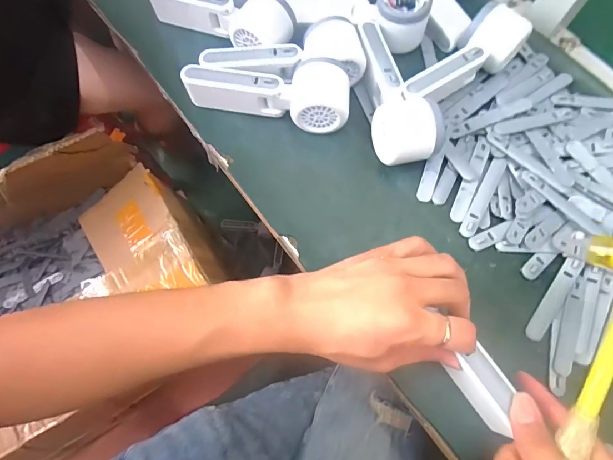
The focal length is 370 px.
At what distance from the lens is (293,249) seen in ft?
1.186

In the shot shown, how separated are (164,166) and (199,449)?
35.26 inches

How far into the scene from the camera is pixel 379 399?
420 mm

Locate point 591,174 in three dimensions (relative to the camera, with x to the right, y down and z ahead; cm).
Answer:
(28.9, -5.7, 38.0)

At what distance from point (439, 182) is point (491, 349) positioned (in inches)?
6.71

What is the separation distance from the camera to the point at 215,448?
0.403 metres

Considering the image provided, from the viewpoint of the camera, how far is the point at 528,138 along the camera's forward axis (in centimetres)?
40.0

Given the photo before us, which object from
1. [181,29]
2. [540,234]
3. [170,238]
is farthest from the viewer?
[170,238]

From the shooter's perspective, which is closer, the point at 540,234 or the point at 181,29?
the point at 540,234

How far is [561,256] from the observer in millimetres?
364

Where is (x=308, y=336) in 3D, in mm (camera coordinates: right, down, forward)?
(2, 77, 272)

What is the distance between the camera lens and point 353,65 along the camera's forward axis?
0.393 meters

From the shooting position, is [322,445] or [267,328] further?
[322,445]

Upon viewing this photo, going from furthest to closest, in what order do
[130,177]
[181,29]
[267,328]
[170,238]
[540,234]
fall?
[130,177] → [170,238] → [181,29] → [540,234] → [267,328]

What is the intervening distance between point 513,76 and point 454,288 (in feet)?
0.986

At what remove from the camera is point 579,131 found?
398 millimetres

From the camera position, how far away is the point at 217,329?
0.886ft

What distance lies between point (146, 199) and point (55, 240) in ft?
0.746

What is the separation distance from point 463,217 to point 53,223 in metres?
0.714

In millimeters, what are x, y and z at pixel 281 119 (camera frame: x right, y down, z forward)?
(-27, -118, 402)

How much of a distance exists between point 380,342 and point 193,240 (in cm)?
42.5

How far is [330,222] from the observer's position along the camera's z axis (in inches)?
15.25

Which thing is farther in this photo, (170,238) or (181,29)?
(170,238)
